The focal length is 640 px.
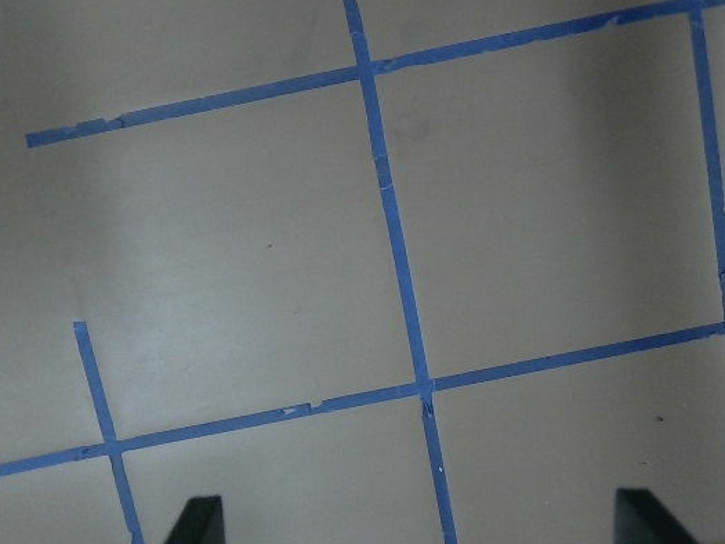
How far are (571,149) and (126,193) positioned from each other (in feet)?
1.069

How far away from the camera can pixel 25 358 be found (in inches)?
19.25

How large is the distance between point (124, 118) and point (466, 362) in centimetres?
30.9

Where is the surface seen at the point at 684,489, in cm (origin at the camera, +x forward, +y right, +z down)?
(50.5, 25.5, 17.3)

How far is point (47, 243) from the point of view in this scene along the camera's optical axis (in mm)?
477

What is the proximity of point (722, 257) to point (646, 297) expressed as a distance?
0.207ft

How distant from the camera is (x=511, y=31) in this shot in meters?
0.454

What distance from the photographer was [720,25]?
45.4 centimetres

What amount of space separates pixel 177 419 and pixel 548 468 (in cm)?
29.2

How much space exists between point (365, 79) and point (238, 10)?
0.331 ft

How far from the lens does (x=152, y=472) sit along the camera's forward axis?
502 millimetres

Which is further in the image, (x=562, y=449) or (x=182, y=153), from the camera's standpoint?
(x=562, y=449)

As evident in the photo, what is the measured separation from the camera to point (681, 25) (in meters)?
0.454

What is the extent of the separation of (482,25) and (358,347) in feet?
0.820

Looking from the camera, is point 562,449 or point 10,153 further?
point 562,449

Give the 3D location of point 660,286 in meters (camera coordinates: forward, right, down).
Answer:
(0.481, 0.224, 0.011)

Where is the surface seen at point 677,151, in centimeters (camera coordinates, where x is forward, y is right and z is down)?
(46.7, 23.0, -8.8)

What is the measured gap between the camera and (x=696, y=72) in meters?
0.459

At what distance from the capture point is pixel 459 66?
45.8cm

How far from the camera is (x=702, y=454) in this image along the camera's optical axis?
50.1 centimetres
